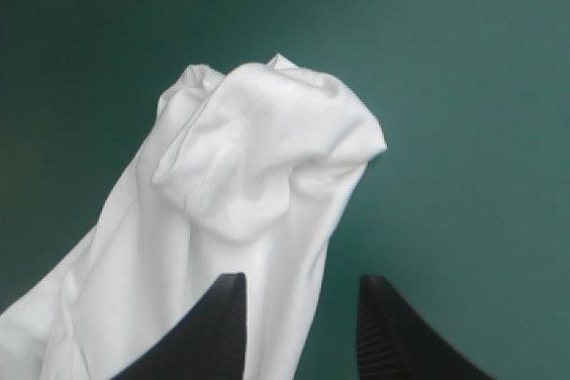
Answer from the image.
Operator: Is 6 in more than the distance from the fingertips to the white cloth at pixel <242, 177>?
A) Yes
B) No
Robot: A) Yes
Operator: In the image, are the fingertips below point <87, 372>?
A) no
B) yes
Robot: A) no
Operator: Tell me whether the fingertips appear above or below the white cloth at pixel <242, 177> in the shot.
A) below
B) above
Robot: A) below
